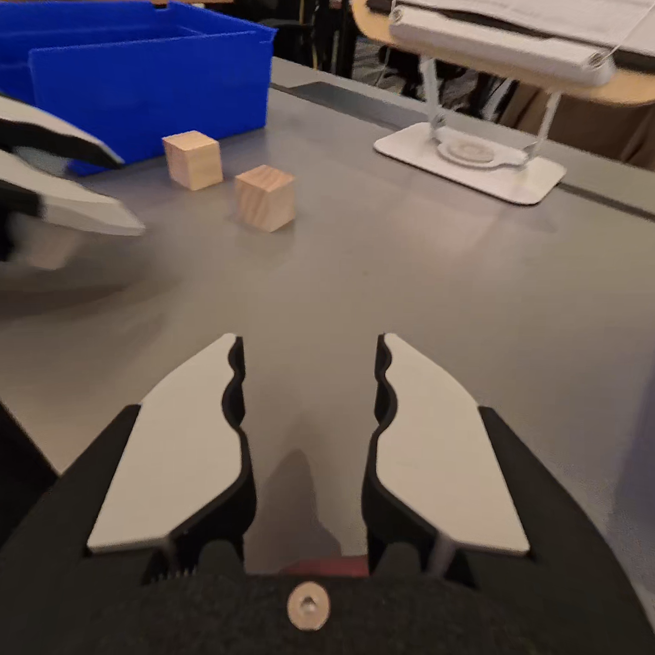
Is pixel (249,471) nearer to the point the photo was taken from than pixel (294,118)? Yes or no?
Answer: Yes
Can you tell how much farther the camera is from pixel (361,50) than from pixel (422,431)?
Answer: 4.127 m
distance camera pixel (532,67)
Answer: 0.353 m
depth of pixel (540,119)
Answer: 1.432 m
